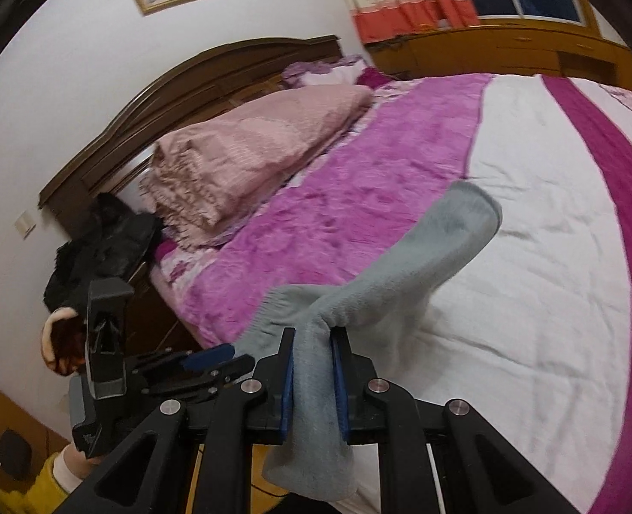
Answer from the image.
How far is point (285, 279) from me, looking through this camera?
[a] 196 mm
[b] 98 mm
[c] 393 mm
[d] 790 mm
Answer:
c
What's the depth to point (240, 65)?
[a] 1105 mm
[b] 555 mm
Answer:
a
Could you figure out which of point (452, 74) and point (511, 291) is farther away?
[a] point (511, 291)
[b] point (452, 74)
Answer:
b
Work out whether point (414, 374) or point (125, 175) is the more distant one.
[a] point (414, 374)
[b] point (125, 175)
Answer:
b
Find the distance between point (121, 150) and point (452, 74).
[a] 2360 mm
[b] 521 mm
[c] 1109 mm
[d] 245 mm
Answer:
a
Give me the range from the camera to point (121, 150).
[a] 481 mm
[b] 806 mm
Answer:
b
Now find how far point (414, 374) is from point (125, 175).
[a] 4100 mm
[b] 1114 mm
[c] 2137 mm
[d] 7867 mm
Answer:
b
